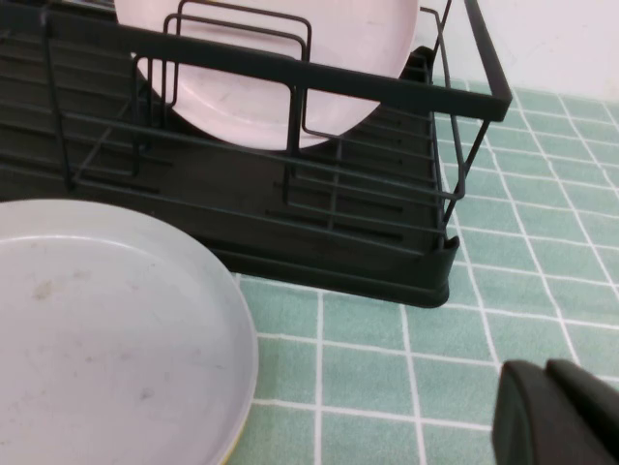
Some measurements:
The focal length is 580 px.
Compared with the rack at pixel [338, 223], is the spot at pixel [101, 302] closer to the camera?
Yes

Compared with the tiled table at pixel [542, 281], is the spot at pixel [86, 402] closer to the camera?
Yes

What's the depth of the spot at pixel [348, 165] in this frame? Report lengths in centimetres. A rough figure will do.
46

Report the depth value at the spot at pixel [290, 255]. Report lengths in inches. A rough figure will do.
15

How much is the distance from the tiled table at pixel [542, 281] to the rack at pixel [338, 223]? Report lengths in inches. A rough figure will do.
6

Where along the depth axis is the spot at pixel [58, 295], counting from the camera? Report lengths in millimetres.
323

